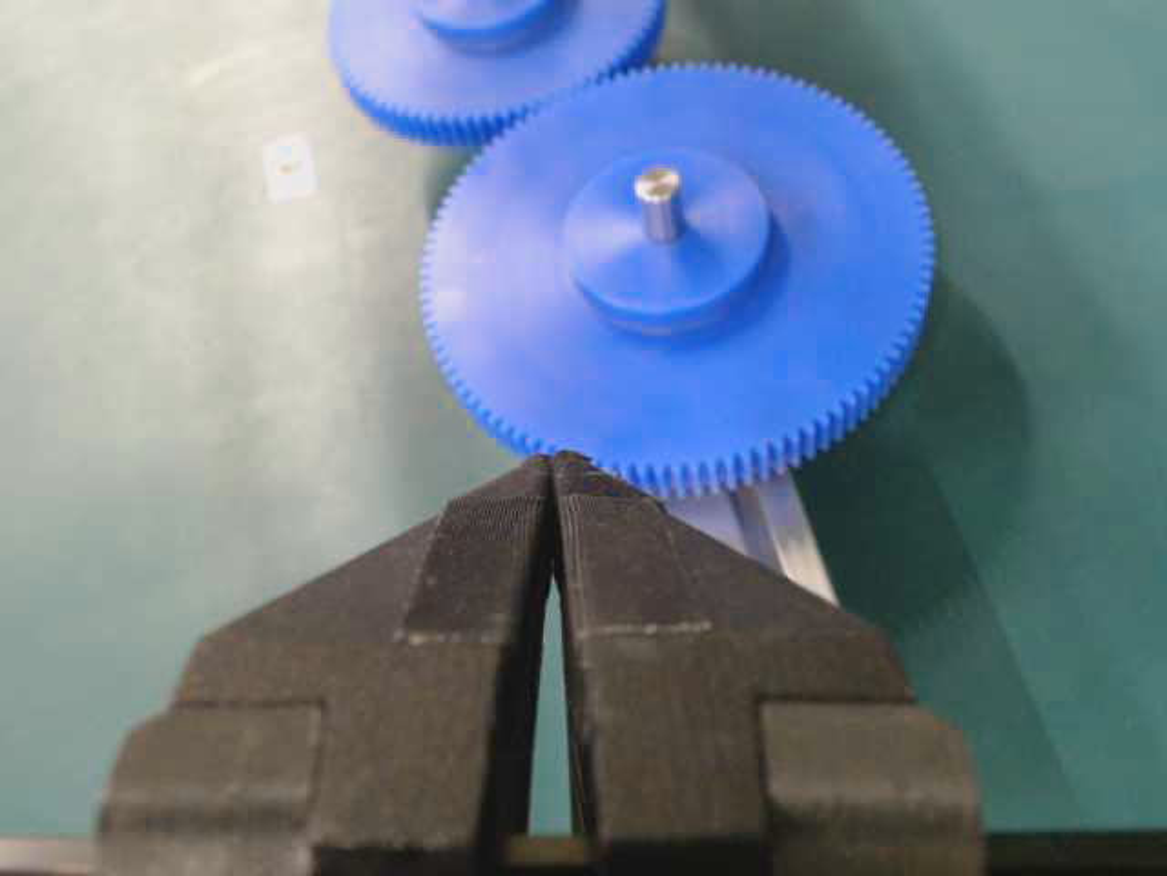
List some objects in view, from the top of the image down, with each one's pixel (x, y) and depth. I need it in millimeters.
blue plastic gear: [440, 72], 399 mm
metal pin: [657, 188], 320 mm
blue plastic gear: [794, 296], 328 mm
metal rail: [766, 522], 327 mm

